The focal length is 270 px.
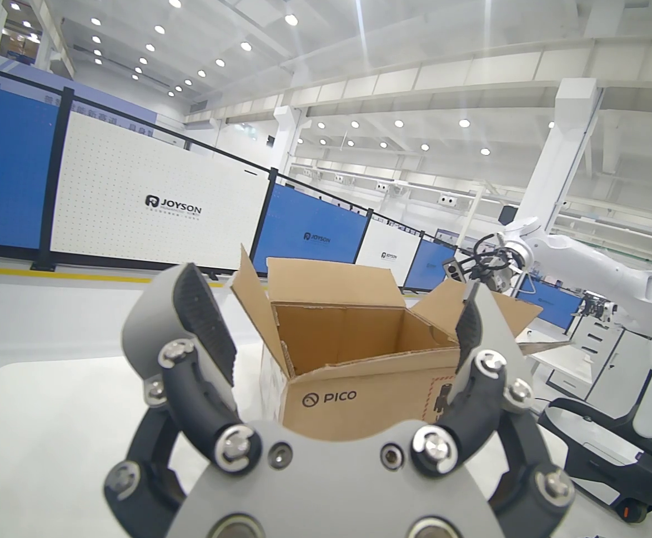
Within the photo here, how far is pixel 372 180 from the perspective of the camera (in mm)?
10083

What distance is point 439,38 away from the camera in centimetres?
708.5

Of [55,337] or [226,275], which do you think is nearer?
[55,337]

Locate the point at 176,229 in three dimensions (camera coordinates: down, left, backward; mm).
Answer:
(-332, 1239, -2217)

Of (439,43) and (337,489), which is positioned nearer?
(337,489)

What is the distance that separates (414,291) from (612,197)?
298.55 inches

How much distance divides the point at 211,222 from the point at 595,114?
8562 millimetres

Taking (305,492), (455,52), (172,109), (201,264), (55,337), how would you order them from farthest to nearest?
(172,109)
(455,52)
(201,264)
(55,337)
(305,492)

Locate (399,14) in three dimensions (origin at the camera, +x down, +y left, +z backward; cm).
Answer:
(-710.6, -199.8, -691.1)

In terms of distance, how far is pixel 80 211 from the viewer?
1.810m

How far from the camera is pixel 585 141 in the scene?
560.4 cm

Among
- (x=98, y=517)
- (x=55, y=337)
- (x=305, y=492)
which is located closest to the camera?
(x=305, y=492)

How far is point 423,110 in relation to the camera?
8.499 metres

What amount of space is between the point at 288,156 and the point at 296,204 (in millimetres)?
9083

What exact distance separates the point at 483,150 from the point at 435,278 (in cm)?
647.1

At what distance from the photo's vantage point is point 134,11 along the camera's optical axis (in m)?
8.761

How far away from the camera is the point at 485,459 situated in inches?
19.28

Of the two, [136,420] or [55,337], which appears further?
[55,337]

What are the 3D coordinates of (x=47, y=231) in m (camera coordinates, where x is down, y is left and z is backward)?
(-0.253, 1.876, -1.745)

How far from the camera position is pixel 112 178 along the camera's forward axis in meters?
1.848

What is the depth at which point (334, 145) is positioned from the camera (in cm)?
1106.2

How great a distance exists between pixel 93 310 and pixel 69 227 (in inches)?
27.45

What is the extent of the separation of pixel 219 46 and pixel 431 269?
11459 mm
